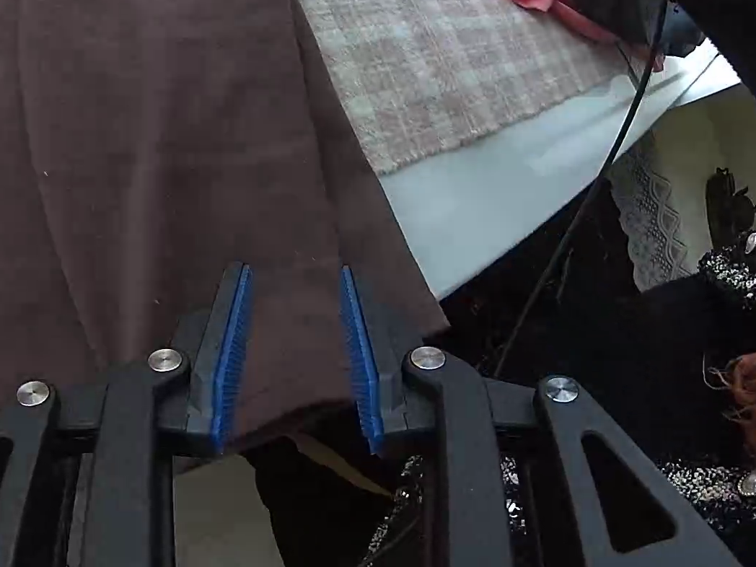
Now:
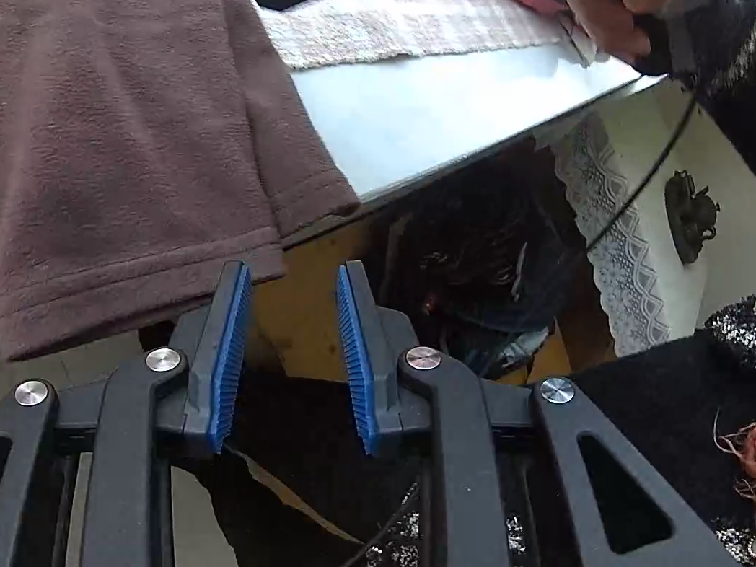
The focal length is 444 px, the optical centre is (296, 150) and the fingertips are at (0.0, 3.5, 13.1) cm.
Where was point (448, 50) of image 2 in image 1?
[521, 116]
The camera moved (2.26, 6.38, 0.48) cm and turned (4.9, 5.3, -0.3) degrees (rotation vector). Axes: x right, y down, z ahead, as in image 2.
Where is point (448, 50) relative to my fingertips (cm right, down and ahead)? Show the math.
In image 1: (521, 116)
Lens distortion: large, but it has little effect on this depth
Corrected for the turn = (521, 116) rotated by (-4.9, -5.3, 0.3) degrees = (471, 156)
Parallax in y = 156 - 50 = 106 px
Pixels from centre = 156 - 150 = 6 px
Depth = (focal length * move down - pixels from centre * move ahead) / parallax = (444 * 6.38 - 6 * 0.48) / 106 = (2832.72 - 2.88) / 106 = 2829.84 / 106 = 26.7 cm
Right of the camera: about 9.7 cm
Down from the camera: about -6.3 cm
Offset = (right, down, depth) - fingertips = (9.7, -6.3, 26.7) - (0.0, 3.5, 13.1) = (9.7, -9.8, 13.6) cm
Between the fingers? no
